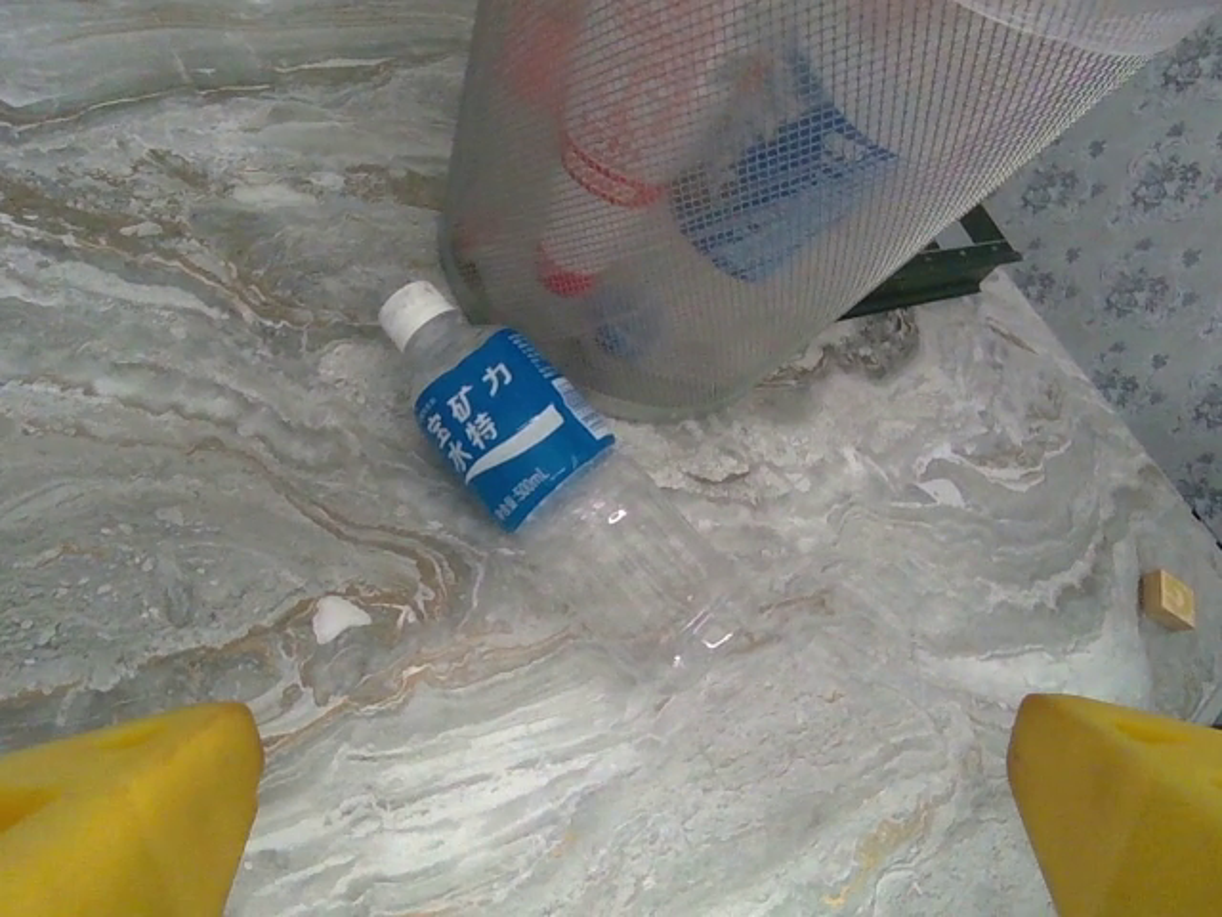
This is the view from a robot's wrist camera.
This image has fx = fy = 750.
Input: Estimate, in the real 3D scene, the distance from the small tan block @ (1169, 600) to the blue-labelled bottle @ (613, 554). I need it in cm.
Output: Close to 39.0 centimetres.
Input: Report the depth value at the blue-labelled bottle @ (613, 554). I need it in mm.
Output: Close to 361 millimetres.
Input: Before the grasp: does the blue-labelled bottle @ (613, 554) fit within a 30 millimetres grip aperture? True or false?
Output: false
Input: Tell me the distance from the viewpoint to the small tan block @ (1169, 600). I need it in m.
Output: 0.488 metres or so.
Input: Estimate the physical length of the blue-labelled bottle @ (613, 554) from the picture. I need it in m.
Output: 0.218 metres.
